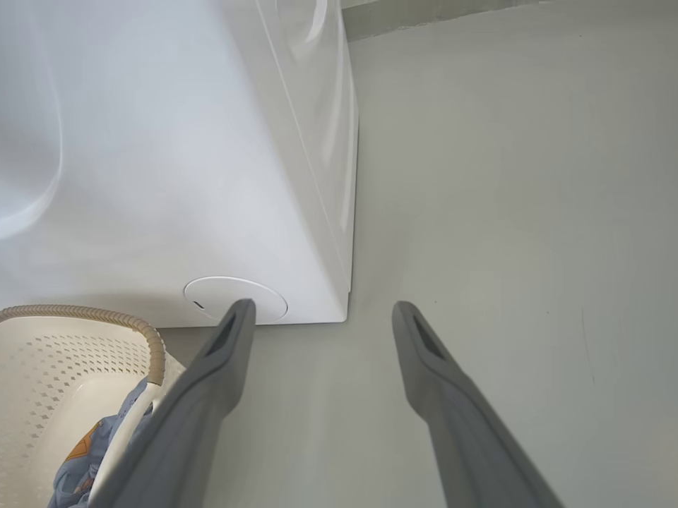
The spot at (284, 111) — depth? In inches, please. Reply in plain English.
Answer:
About 8.1 inches.
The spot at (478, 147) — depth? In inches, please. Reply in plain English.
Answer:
About 20.2 inches.
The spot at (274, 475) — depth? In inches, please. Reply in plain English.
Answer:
About 13.0 inches.
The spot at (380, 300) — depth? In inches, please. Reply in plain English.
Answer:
About 16.1 inches.
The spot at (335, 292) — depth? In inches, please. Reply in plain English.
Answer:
About 13.0 inches.
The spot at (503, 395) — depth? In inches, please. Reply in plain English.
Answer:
About 13.0 inches.
